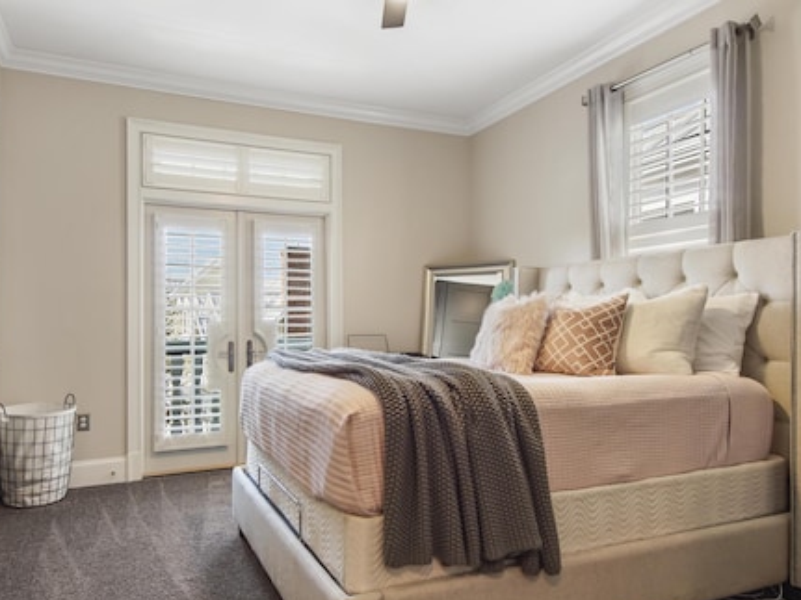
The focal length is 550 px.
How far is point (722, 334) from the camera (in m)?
2.281
